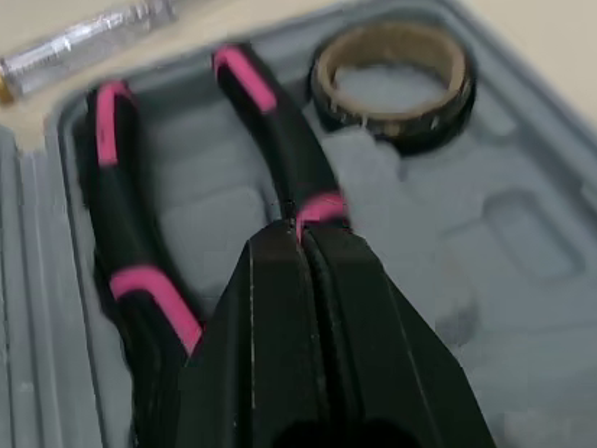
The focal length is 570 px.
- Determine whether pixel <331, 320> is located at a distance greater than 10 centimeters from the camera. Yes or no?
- No.
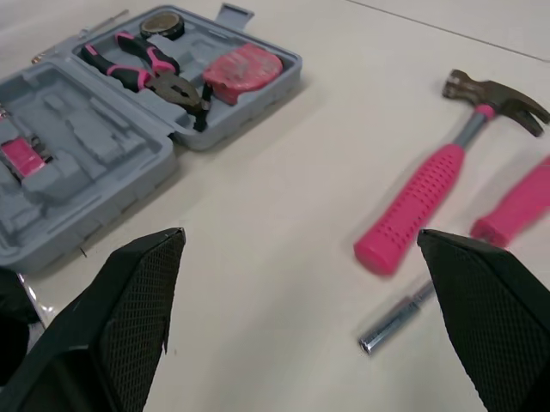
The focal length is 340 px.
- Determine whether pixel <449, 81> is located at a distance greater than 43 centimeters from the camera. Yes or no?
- No.
